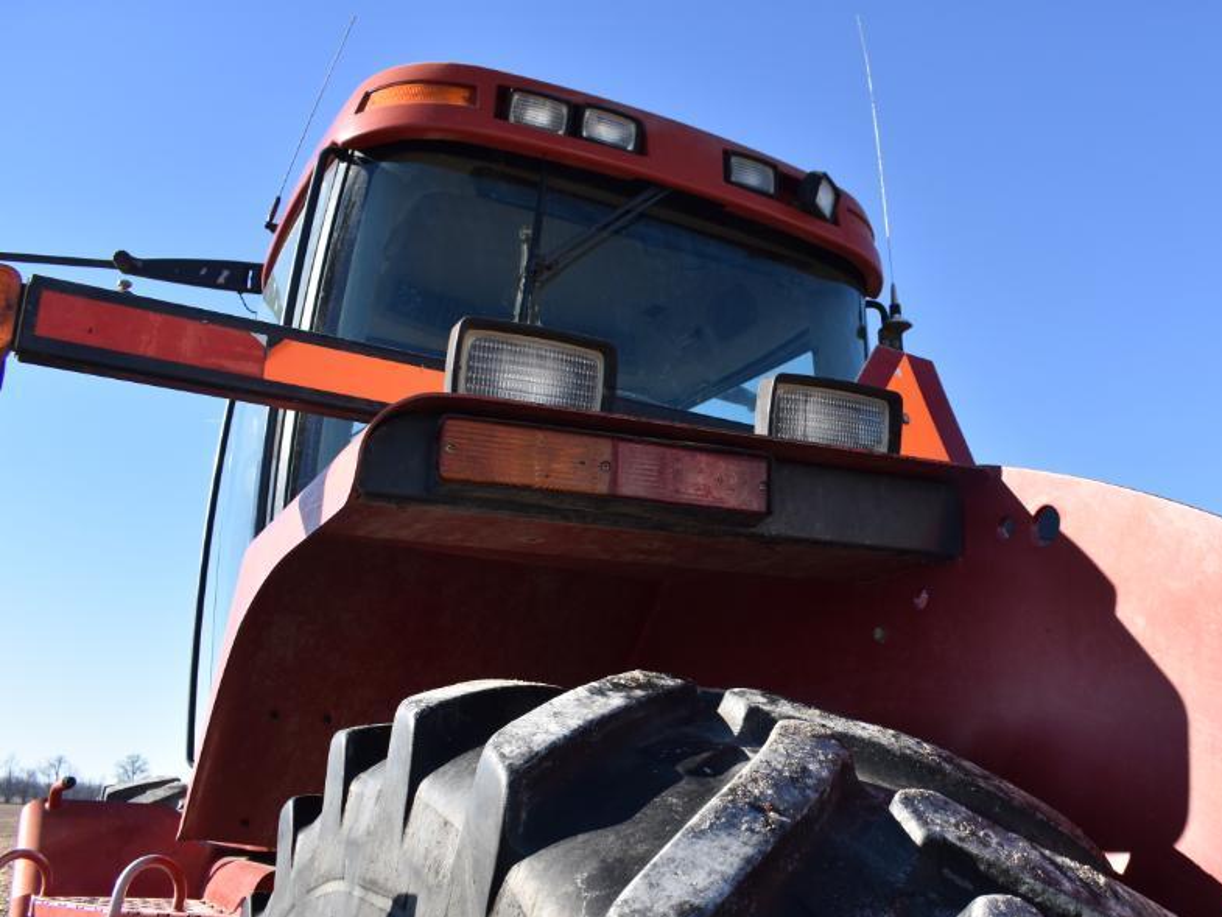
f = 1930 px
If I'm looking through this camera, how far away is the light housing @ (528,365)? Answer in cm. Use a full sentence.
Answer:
The range from the camera to the light housing @ (528,365) is 195 cm.
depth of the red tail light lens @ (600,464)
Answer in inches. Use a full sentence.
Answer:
The red tail light lens @ (600,464) is at a depth of 69 in.
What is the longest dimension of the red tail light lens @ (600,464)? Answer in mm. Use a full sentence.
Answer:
In real life, the red tail light lens @ (600,464) is about 299 mm long.
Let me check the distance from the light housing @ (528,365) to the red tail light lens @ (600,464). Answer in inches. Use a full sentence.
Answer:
The straight-line distance between the light housing @ (528,365) and the red tail light lens @ (600,464) is 9 in.
